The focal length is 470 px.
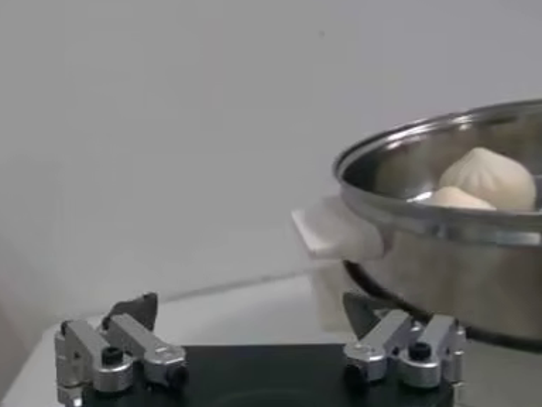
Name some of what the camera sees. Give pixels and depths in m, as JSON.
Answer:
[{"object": "steamer", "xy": [507, 253], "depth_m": 0.230}]

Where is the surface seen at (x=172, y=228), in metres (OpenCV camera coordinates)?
(-0.139, 0.035, 0.645)

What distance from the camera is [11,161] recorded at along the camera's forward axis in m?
0.592

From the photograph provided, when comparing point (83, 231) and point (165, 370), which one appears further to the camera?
point (83, 231)

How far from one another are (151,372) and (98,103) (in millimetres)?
509

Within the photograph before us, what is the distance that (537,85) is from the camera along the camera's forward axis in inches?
25.78

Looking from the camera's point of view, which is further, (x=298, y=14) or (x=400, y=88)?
(x=400, y=88)

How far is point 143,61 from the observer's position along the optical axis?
0.577 meters

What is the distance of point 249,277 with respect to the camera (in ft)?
2.232

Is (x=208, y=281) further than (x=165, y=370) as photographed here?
Yes

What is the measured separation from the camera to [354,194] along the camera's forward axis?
30.7cm

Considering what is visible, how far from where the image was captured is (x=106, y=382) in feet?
0.477

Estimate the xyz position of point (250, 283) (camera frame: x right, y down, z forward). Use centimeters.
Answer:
(-3.2, 11.6, 68.1)

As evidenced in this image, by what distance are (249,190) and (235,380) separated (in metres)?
0.496

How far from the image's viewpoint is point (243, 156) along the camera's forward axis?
2.062 feet

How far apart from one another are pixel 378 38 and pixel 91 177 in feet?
1.382

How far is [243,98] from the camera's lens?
23.84 inches

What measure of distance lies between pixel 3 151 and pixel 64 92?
118 mm
